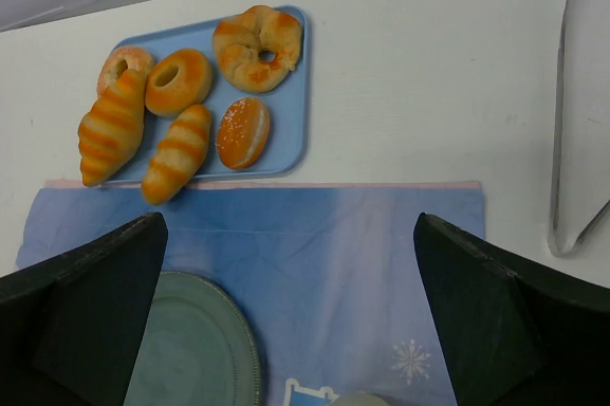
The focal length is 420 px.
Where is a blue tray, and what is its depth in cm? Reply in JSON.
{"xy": [287, 100], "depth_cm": 48.3}
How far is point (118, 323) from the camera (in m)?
0.111
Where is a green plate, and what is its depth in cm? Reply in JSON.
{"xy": [198, 366], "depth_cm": 41.4}
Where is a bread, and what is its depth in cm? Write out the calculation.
Position in the image: (263, 28)
Opposite edges: (218, 67), (301, 30)
Size in pixels = √((301 − 218)² + (67 − 30)²) = 91 px
True size ≈ 10.7 cm
Depth = focal length × true size ÷ size in pixels = 420 × 10.7 ÷ 91 = 49.4 cm
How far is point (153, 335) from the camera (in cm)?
44.6
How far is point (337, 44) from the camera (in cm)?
48.6
